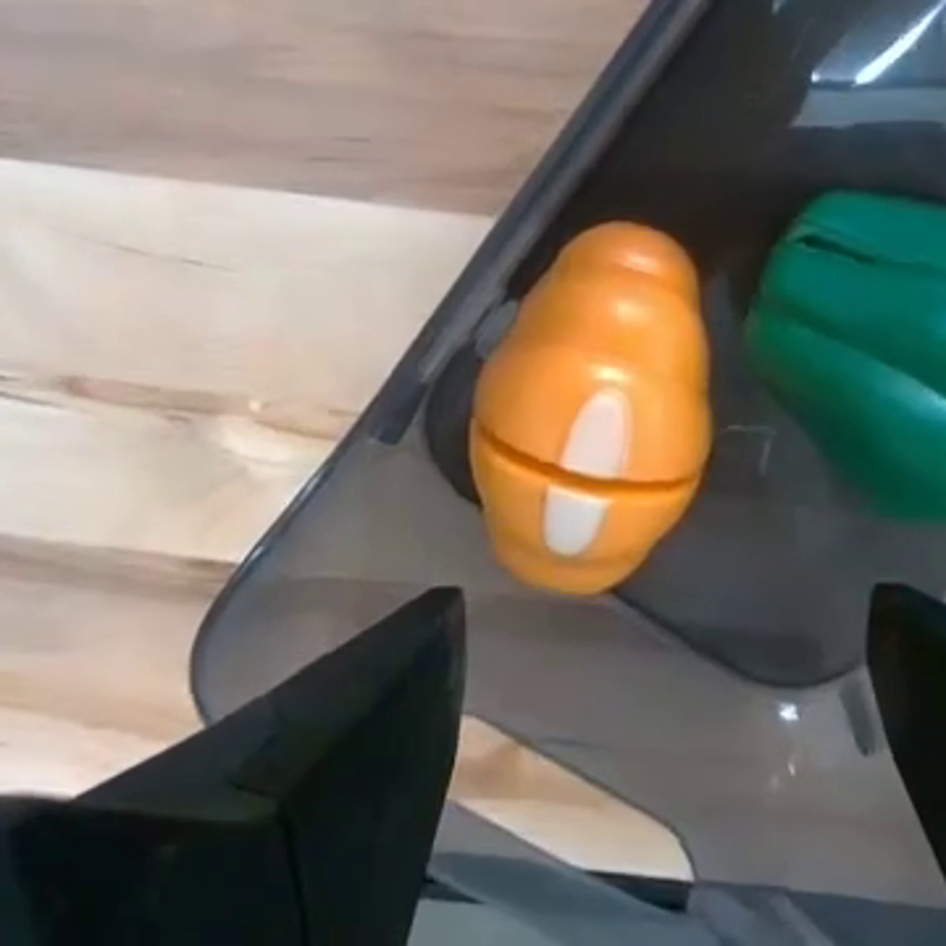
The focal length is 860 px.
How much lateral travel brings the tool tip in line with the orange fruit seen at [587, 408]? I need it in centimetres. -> left by 1.2
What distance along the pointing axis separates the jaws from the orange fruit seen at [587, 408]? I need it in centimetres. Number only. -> 4.0
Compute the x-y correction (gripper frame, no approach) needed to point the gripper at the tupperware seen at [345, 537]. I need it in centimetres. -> left by 6.9 / down by 2.8
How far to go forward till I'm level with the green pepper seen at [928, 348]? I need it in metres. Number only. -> 0.028
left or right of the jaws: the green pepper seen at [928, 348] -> right
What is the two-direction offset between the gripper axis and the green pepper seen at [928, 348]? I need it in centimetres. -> right by 3.8 / up by 2.9
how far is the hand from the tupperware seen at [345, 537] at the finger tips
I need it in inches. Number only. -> 4.5
